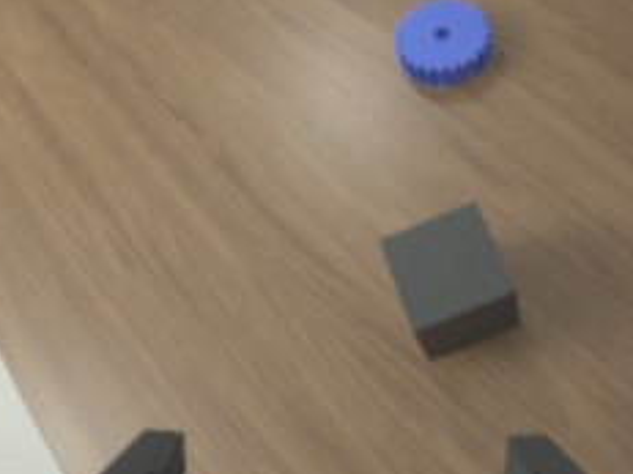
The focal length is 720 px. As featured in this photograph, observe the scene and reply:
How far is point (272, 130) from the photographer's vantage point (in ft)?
1.03

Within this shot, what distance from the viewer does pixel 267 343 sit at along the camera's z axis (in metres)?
0.27

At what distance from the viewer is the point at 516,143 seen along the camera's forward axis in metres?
0.28

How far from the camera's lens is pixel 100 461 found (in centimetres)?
26.9

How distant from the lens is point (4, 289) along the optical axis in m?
0.32

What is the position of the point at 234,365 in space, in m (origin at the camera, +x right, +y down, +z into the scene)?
(-0.031, 0.049, 0.270)

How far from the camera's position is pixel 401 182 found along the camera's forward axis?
28.4cm

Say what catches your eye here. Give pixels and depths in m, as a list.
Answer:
- cube [453,280]: 0.223 m
- gear [445,45]: 0.292 m

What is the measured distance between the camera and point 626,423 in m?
0.22

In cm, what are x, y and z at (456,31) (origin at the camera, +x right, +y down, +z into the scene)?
(5.9, -8.7, 29.4)

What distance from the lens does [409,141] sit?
291 mm
